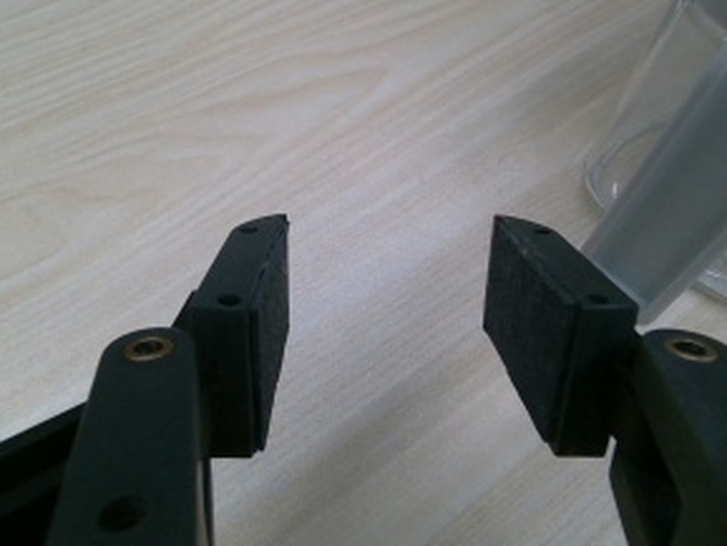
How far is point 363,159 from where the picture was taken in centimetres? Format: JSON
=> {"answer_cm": 18}
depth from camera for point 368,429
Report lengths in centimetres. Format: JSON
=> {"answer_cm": 14}
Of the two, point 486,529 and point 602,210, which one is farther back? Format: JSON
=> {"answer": "point 602,210"}
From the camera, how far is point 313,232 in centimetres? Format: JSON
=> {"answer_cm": 17}
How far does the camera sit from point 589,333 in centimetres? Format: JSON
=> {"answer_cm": 8}
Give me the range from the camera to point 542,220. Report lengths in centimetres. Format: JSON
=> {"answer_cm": 17}
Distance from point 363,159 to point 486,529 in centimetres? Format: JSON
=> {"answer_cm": 12}
